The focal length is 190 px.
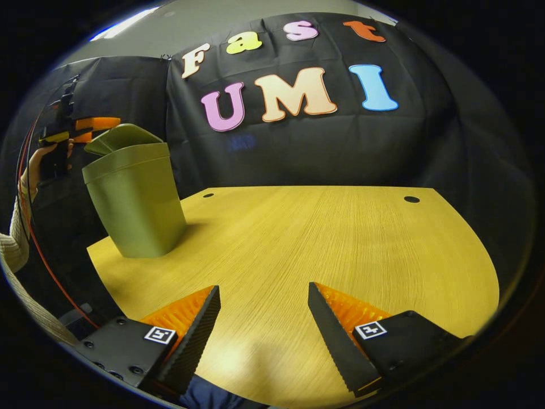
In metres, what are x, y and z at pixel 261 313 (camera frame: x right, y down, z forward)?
(-0.012, 0.168, 0.215)

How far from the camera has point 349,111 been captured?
0.661 metres

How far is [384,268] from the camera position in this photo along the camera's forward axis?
26.0cm

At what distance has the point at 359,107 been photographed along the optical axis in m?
0.638

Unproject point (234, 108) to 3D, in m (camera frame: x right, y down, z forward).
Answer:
(-0.185, -0.574, 0.842)

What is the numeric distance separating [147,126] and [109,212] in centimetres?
94.4

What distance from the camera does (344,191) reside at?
2.210 ft

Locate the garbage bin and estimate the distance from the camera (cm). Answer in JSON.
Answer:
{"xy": [136, 198], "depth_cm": 32.3}

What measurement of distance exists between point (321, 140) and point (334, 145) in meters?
0.061

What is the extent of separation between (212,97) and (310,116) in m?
0.566

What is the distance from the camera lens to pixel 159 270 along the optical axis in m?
0.328

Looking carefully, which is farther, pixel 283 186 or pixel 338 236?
pixel 283 186

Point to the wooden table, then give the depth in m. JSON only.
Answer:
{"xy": [330, 244], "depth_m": 0.359}

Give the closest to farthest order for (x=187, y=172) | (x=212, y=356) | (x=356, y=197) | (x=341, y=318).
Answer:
(x=341, y=318) < (x=212, y=356) < (x=356, y=197) < (x=187, y=172)

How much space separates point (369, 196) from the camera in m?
0.584

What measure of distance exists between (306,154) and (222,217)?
496mm

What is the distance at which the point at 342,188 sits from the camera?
70.0cm

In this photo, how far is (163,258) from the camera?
1.230 ft

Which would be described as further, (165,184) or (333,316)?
(165,184)
